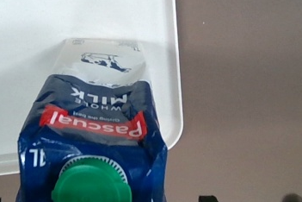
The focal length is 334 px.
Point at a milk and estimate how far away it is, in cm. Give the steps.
Pixel: (90, 148)
Endpoints: (19, 159), (166, 159)
Size in pixels = 166 - 19 = 147 px
Physical size: about 6.8 cm
Distance from the camera = focal length * physical size / size in pixels = 334 * 6.8 / 147 = 15.5 cm
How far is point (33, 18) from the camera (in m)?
0.318
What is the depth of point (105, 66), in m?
0.249
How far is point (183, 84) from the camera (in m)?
0.350
